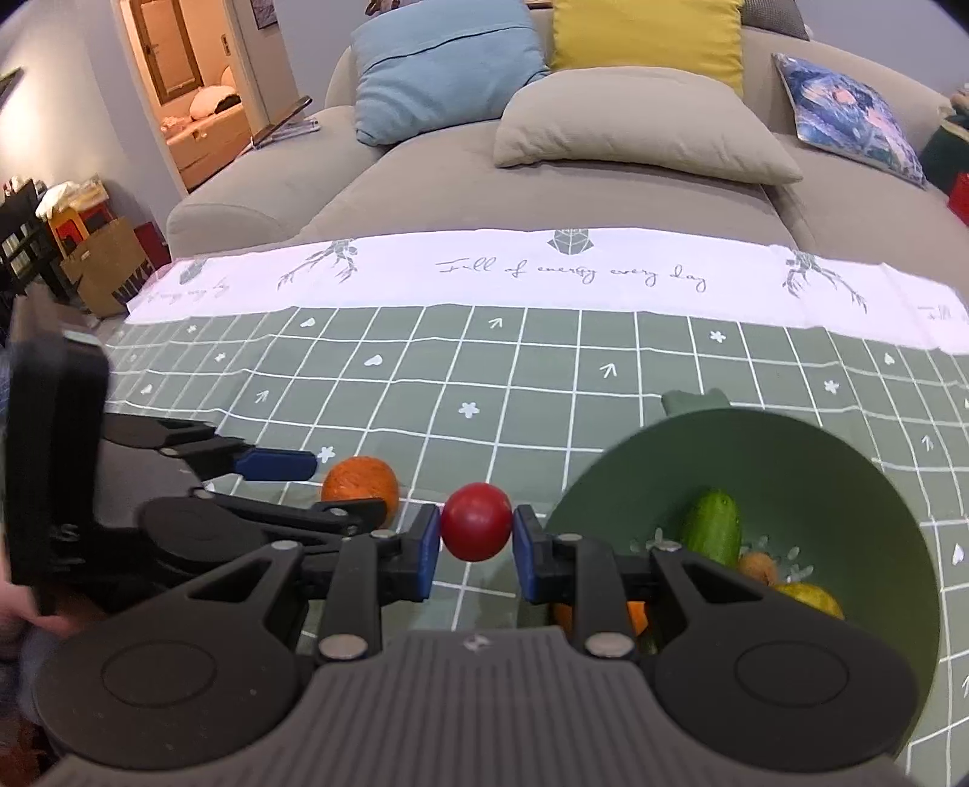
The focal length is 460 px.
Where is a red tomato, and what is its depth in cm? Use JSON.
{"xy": [476, 521], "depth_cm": 14.0}
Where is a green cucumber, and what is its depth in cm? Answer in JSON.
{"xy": [713, 525], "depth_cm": 19.1}
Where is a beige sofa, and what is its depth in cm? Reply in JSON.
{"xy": [545, 194], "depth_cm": 53.8}
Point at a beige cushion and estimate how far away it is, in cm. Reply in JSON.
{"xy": [636, 127], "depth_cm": 51.2}
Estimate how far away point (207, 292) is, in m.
0.538
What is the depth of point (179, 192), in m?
1.756
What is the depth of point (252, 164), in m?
0.710
